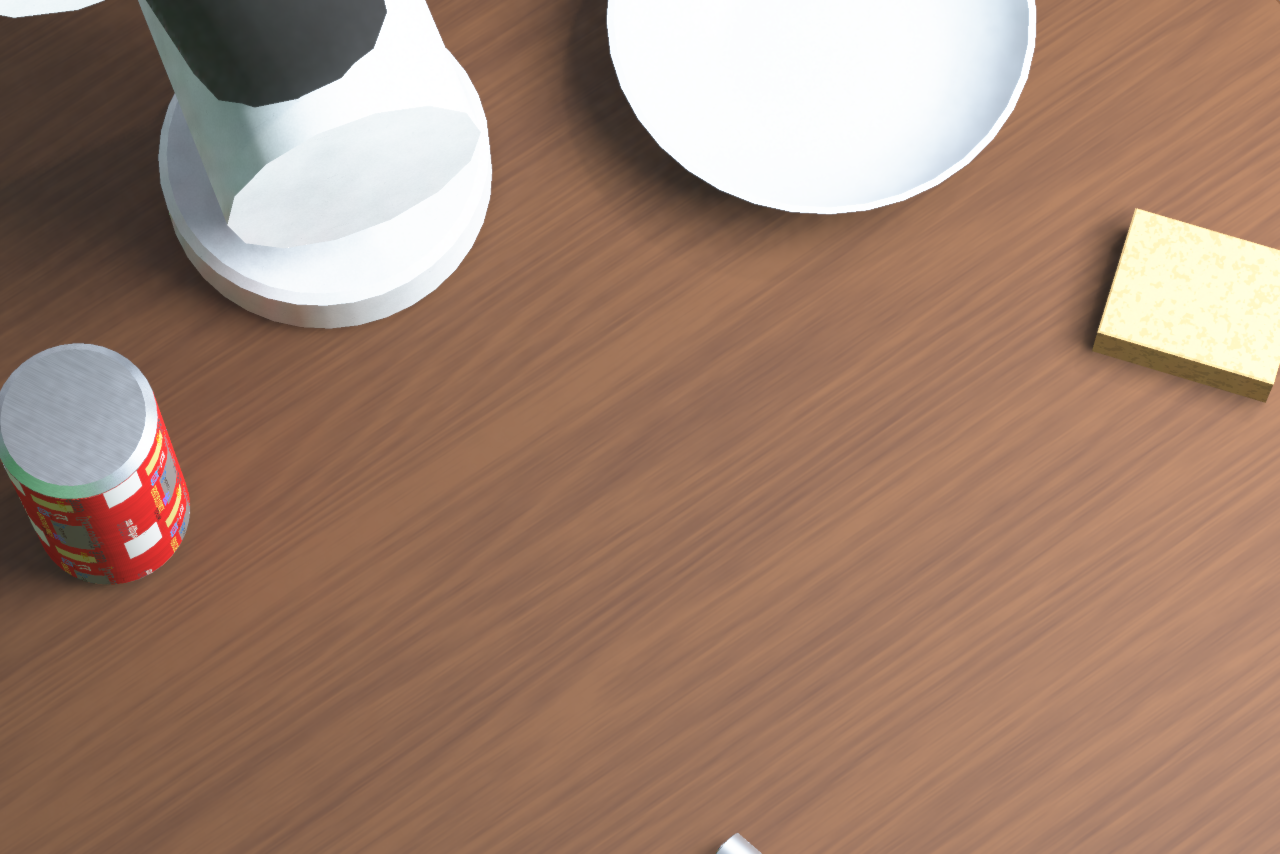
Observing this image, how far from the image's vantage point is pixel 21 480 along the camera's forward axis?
1.539 metres

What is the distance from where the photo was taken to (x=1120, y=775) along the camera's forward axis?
1.617 m

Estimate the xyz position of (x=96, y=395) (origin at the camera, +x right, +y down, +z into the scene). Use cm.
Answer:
(-21.7, -1.3, 154.7)

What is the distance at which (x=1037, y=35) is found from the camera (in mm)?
1733

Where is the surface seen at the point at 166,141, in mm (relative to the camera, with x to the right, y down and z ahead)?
(-205, -124, 1680)

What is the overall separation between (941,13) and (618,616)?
31.3 cm

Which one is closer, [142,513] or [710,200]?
[142,513]

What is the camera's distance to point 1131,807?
5.291 ft

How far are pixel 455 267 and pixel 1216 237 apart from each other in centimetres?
33.0

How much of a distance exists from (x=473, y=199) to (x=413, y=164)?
9.3cm

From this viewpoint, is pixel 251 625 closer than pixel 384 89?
No

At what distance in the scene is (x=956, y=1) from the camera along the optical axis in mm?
1725

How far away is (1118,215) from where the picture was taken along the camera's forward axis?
5.587ft

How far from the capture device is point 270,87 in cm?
151.4

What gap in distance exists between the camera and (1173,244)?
167.2 cm

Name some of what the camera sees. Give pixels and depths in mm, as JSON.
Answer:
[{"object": "can", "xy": [93, 463], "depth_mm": 1537}]

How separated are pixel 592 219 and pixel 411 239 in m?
0.088

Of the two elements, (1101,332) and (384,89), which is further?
(1101,332)
